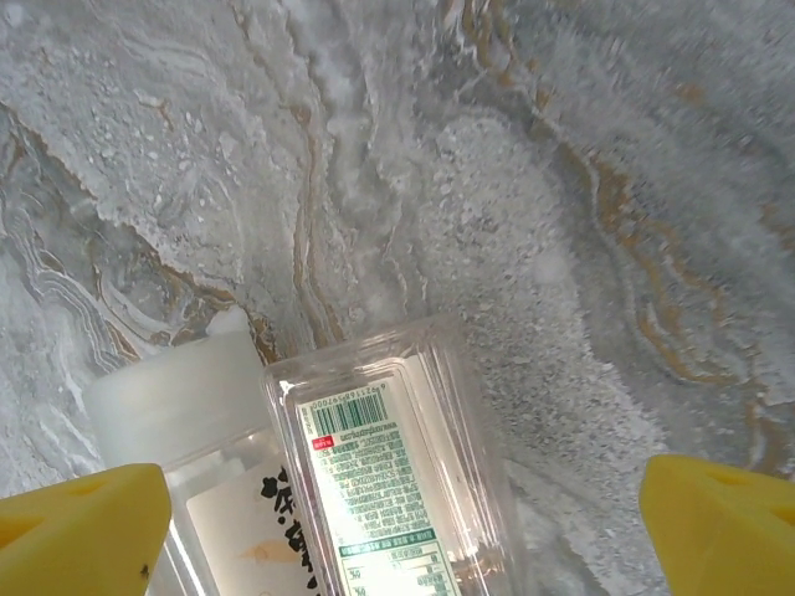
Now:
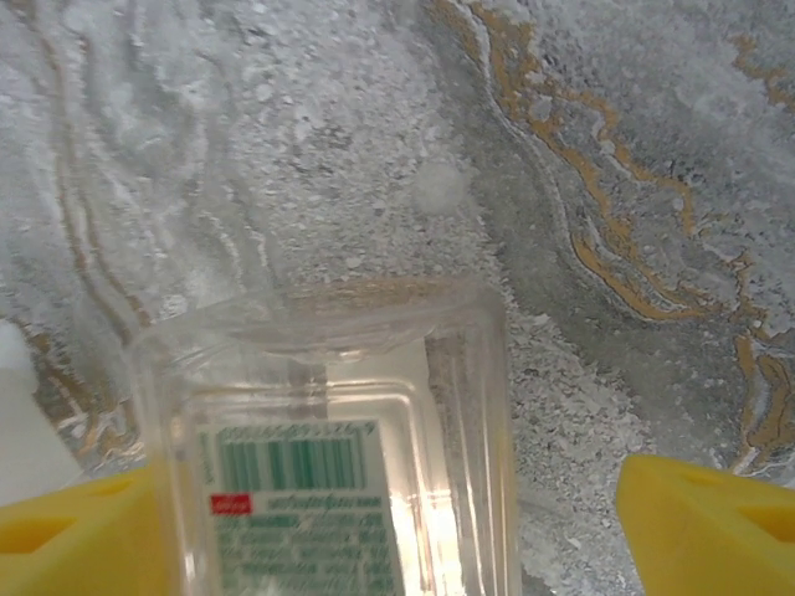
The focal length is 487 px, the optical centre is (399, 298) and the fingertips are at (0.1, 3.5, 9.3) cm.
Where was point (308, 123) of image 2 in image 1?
[471, 213]
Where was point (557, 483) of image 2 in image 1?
[602, 485]
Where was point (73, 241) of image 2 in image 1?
[297, 262]
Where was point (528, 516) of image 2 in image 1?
[578, 506]
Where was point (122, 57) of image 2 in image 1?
[357, 154]
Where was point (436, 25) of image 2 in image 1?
[565, 166]
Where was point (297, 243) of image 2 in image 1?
[449, 288]
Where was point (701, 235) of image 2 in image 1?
[726, 327]
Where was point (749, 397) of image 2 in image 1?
[750, 446]
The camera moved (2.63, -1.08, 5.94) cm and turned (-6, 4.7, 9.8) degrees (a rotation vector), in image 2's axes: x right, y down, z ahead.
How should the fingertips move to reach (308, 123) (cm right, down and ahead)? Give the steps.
Same point in image 1: (471, 213)
Lens distortion: small
With the camera's turn undone = (471, 213) rotated by (6, -4.7, -9.8) degrees = (412, 152)
Shift in x = 412 - 308 = 104 px
Pixels from centre = 412 - 399 = 13 px
Depth = (focal length · move right - pixels from centre · move ahead) / shift = (487 · 2.63 - 13 · 5.94) / 104 = (1280.81 - 77.22) / 104 = 1203.59 / 104 = 11.6 cm
Right of the camera = (x - centre x) · depth / focal length = (308 - 399) · 11.6 / 487 = -2.2 cm
Down from the camera = (y - centre y) · depth / focal length = (123 - 298) · 11.6 / 487 = -4.2 cm
From the fingertips = (right, down, depth) - fingertips = (-2.2, -4.2, 11.6) - (0.1, 3.5, 9.3) = (-2.3, -7.7, 2.3) cm
Between the fingers? no
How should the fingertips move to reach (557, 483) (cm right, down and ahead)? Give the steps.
Same point in image 1: (602, 485)
Lens distortion: small
With the camera's turn undone = (602, 485) rotated by (6, -4.7, -9.8) degrees = (574, 393)
Shift in y = 393 - 483 = -90 px
Pixels from centre = 393 - 298 = 95 px
Depth = (focal length · move down - pixels from centre · move ahead) / shift = (487 · (-1.08) - 95 · 5.94) / (-90) = (-525.96 - 564.3) / (-90) = -1090.26 / (-90) = 12.1 cm
Right of the camera = (x - centre x) · depth / focal length = (557 - 399) · 12.1 / 487 = 3.9 cm
Down from the camera = (y - centre y) · depth / focal length = (483 - 298) · 12.1 / 487 = 4.6 cm
From the fingertips = (right, down, depth) - fingertips = (3.9, 4.6, 12.1) - (0.1, 3.5, 9.3) = (3.8, 1.1, 2.8) cm
Between the fingers? no
